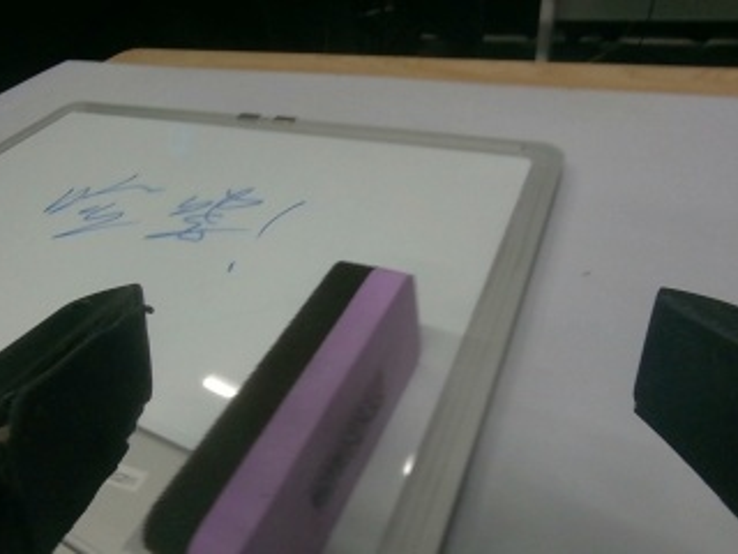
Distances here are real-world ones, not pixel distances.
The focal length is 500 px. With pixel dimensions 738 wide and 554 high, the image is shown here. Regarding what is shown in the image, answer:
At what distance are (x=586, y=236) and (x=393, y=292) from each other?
13.7 centimetres

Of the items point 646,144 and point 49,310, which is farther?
point 646,144

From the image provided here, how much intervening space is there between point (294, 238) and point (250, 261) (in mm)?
28

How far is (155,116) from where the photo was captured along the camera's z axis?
1.378ft

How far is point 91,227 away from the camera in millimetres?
309

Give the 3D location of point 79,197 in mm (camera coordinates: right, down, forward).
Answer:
(-203, -56, 338)

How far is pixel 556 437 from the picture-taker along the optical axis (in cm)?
18.7

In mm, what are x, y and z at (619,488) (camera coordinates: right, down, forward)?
(84, 71, 172)

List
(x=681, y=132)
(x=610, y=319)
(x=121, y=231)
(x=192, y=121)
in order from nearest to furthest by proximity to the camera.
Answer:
1. (x=610, y=319)
2. (x=121, y=231)
3. (x=681, y=132)
4. (x=192, y=121)

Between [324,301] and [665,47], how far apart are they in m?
1.857

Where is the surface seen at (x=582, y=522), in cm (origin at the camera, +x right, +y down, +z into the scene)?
(6.9, 8.0, 16.5)

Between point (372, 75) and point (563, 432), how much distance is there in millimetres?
376

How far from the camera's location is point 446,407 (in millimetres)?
190

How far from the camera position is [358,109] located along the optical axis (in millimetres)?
402

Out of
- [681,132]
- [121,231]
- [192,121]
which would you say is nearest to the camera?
[121,231]

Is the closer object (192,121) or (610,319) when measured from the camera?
(610,319)

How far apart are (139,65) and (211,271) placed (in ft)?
1.389

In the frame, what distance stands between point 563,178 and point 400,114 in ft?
0.465

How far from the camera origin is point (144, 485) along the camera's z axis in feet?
0.594

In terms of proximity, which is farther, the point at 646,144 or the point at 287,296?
the point at 646,144

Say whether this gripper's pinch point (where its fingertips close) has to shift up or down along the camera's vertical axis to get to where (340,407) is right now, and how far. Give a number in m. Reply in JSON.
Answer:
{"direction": "down", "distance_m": 0.033}

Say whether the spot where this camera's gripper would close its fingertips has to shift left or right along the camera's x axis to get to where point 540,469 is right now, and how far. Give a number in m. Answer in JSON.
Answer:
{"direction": "right", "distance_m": 0.058}

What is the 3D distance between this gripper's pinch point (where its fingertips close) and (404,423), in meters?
0.093

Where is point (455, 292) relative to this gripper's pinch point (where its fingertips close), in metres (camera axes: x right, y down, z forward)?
(0.037, 0.001, 0.123)

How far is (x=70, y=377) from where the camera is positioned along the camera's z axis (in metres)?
0.063

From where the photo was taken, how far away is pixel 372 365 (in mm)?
169

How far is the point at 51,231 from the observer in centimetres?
31.0
